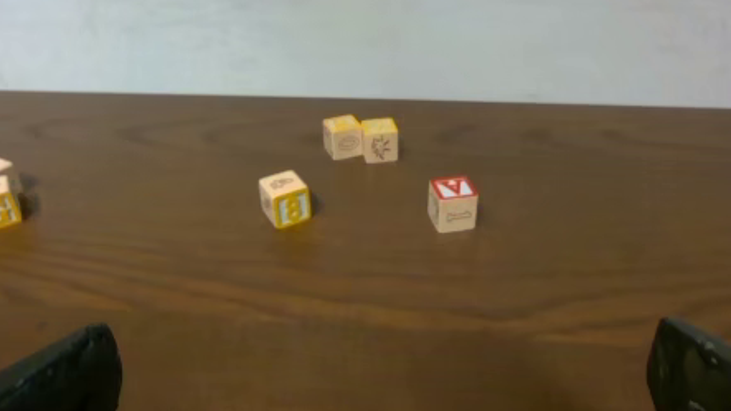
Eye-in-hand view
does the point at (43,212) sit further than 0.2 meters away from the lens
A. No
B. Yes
B.
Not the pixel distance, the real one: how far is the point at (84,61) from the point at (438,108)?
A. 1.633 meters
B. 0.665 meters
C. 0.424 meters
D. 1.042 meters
C.
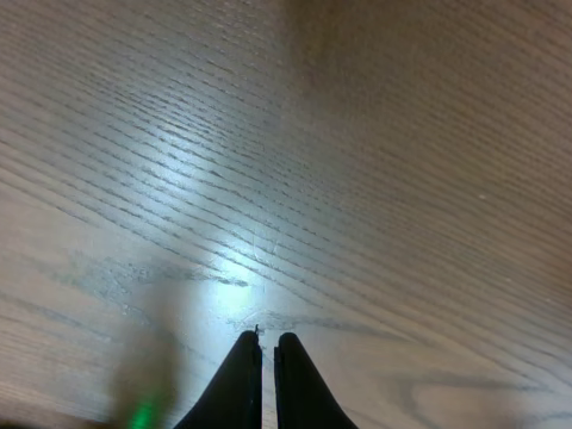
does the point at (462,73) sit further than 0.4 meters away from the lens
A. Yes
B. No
B.
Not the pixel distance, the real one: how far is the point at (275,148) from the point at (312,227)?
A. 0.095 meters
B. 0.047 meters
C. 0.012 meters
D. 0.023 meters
B.
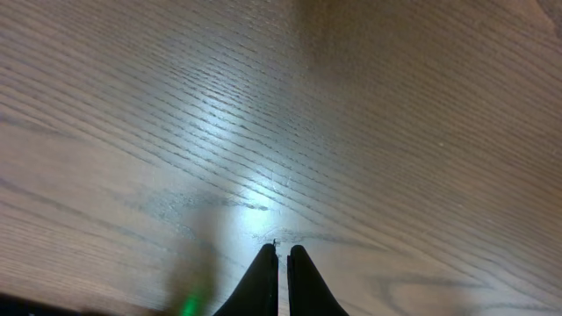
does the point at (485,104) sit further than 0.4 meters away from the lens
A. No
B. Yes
A.
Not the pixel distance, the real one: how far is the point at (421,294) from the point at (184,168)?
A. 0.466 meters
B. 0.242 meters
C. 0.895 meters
B.
